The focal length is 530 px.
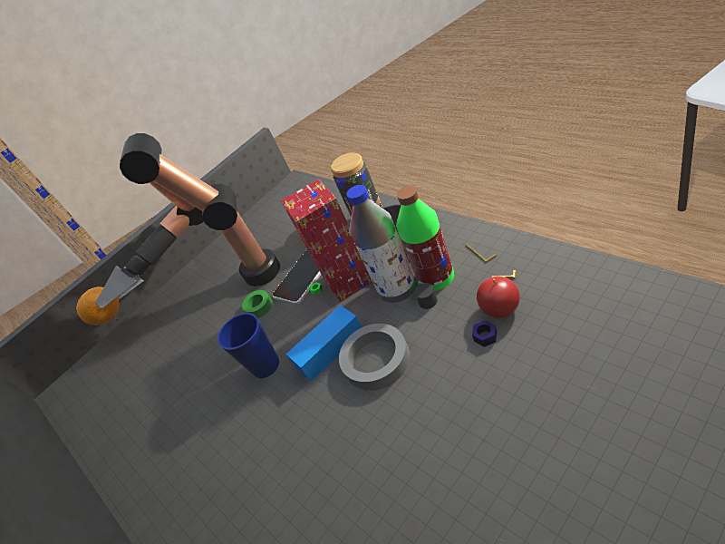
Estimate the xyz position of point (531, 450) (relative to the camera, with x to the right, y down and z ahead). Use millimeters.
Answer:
(207, 218, 644)

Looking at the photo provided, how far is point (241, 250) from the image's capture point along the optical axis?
3.249 feet

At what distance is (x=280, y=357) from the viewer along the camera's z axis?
0.888 meters

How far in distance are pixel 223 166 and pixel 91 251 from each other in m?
1.196

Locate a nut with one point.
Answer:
[484, 328]

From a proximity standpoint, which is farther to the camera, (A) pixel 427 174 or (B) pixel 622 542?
(A) pixel 427 174

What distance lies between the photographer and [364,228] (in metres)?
0.785

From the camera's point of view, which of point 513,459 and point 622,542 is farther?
point 513,459

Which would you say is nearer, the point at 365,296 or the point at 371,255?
the point at 371,255

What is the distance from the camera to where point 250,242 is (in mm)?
991

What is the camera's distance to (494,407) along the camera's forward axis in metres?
0.699

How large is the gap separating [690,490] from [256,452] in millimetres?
550

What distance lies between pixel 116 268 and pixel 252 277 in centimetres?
25.0

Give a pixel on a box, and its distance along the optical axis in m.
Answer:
(327, 238), 0.847 m

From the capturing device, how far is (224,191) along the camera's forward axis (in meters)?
0.936

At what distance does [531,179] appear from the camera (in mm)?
2248

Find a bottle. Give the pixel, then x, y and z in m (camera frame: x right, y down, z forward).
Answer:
(380, 247), at (0.027, -0.037, 0.803)

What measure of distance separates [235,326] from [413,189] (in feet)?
1.184

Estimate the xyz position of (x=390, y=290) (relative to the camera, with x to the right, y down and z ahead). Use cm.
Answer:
(4.6, 3.1, 86.8)

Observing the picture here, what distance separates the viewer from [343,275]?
90.2 centimetres
